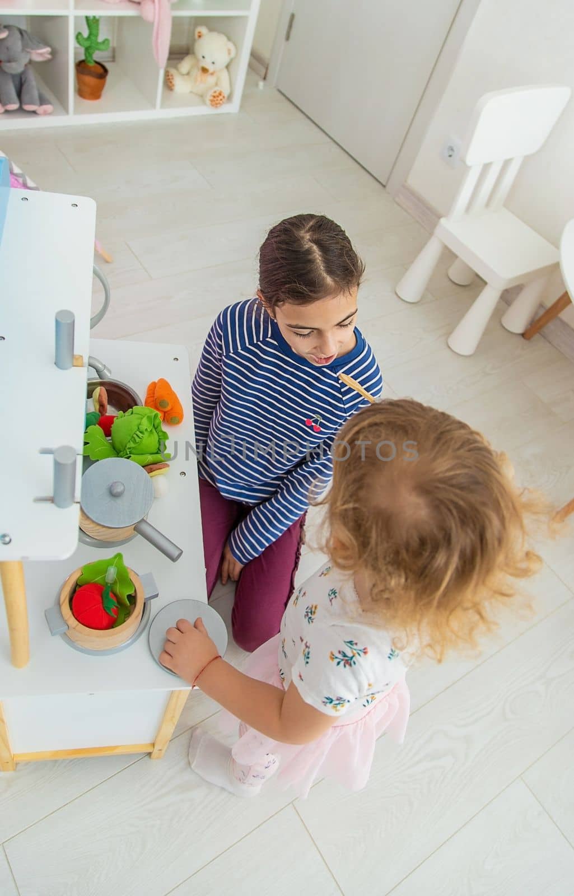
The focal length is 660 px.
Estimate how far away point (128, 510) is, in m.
0.818
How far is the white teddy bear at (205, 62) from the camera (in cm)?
237.5
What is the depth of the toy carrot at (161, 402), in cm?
99.1
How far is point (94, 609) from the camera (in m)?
0.773
